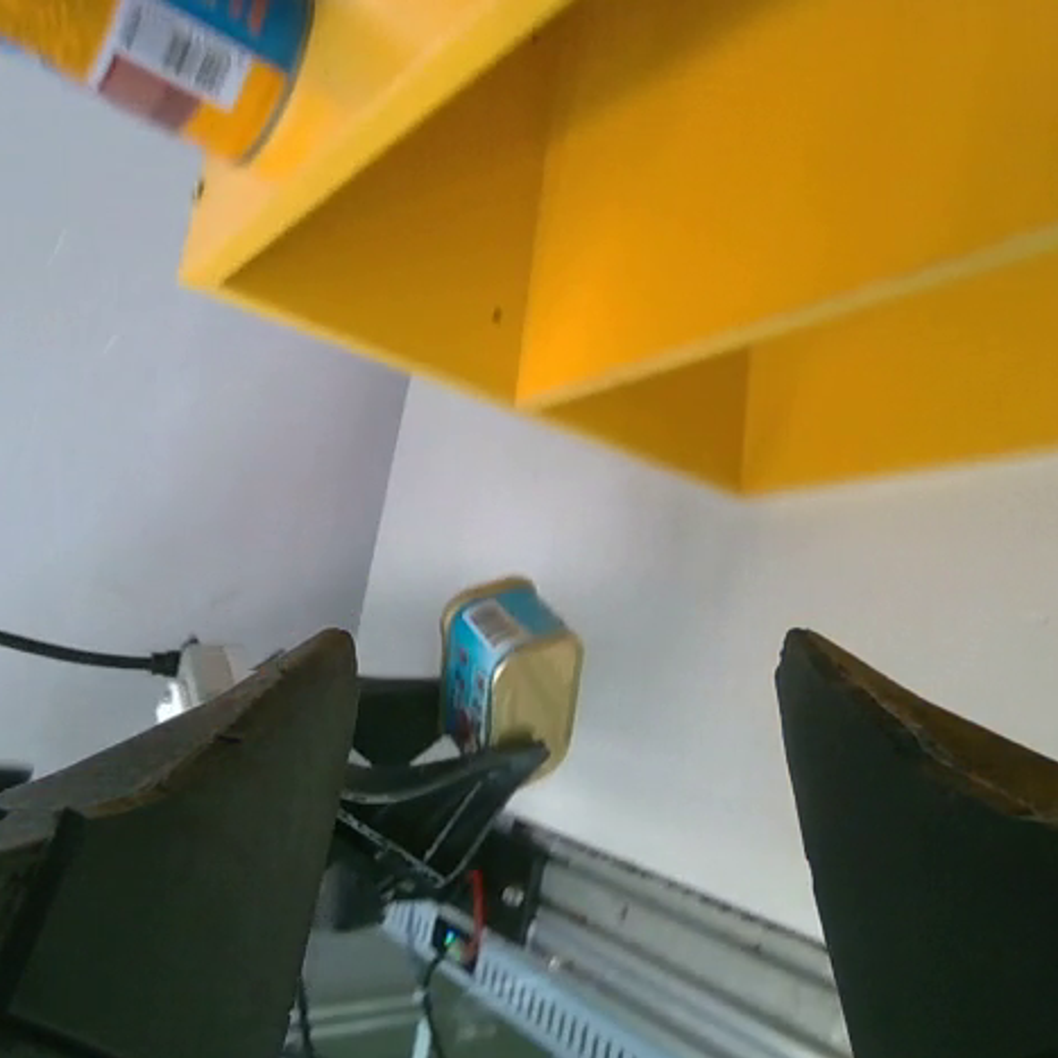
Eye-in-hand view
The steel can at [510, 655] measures 6.7 centimeters across.
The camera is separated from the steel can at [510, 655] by 40.1 centimeters.
